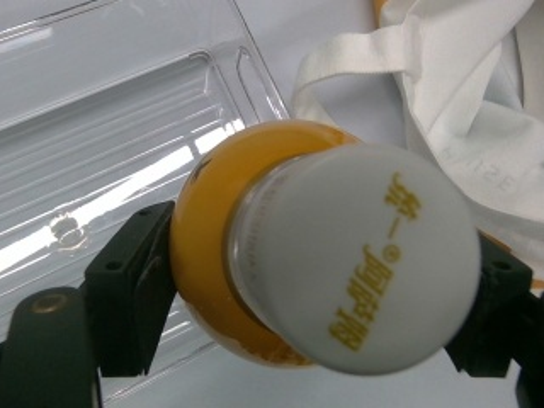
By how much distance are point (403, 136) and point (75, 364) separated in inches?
10.11

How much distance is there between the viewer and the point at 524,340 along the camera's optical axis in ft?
0.239

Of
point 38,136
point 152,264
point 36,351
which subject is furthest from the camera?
point 38,136

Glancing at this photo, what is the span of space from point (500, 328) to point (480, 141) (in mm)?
202

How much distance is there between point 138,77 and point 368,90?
0.514 ft

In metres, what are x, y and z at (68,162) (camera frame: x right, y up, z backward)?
(-0.125, 0.026, -0.219)

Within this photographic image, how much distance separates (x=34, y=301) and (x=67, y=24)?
0.730 ft

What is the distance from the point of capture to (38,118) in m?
0.216

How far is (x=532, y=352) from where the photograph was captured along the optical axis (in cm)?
7.0

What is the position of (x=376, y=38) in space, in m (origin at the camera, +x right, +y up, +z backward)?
(0.053, 0.085, -0.191)

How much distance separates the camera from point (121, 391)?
8.50 inches

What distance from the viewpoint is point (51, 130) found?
0.217 metres

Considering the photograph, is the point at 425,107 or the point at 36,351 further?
the point at 425,107

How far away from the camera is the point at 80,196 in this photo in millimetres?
219

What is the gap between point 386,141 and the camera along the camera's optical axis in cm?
26.4

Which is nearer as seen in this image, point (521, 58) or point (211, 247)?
point (211, 247)

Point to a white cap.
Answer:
(354,255)

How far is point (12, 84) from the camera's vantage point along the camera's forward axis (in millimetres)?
214
